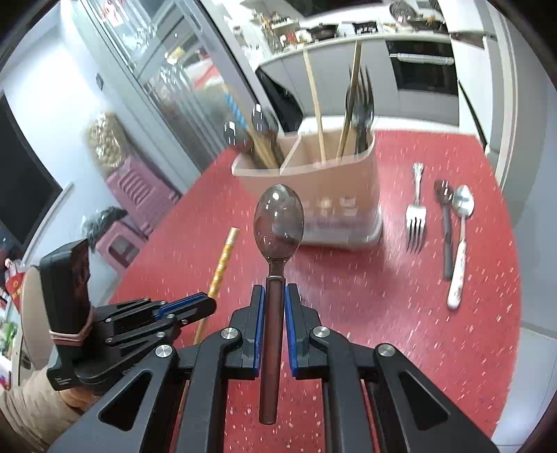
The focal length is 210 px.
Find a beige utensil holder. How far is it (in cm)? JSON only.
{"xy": [337, 192], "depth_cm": 19.7}
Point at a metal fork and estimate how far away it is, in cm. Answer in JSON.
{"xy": [414, 211], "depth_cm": 23.0}
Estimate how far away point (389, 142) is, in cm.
37.1
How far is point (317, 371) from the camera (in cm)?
6.7
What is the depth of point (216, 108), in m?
0.723
